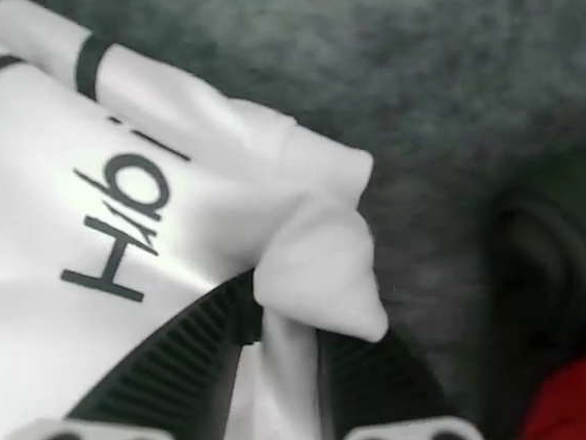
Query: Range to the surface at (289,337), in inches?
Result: ~4.5 inches
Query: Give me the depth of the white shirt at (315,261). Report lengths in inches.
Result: ~4.1 inches
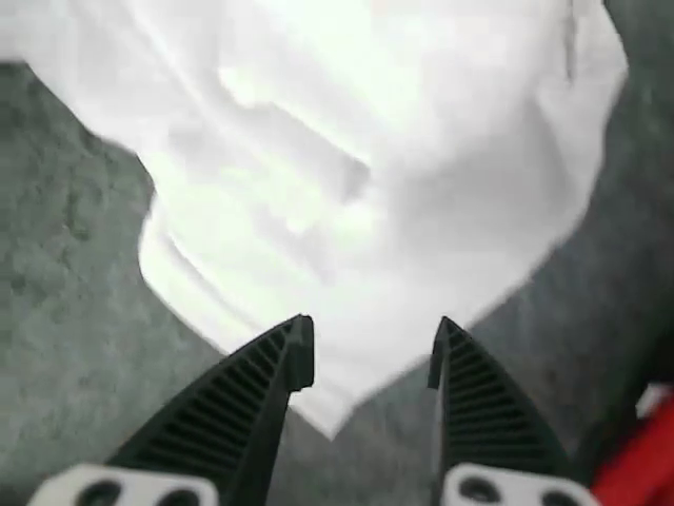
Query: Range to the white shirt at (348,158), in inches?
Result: ~6.6 inches
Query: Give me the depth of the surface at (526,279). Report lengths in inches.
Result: ~7.3 inches
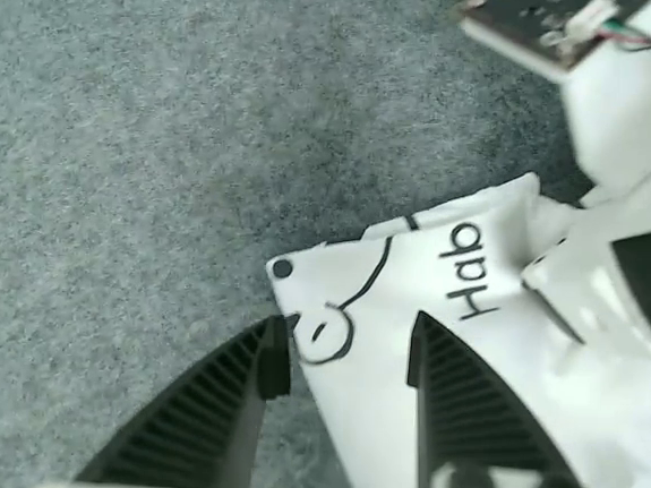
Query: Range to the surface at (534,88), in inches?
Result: ~10.2 inches
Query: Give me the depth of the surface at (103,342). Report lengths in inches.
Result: ~9.3 inches
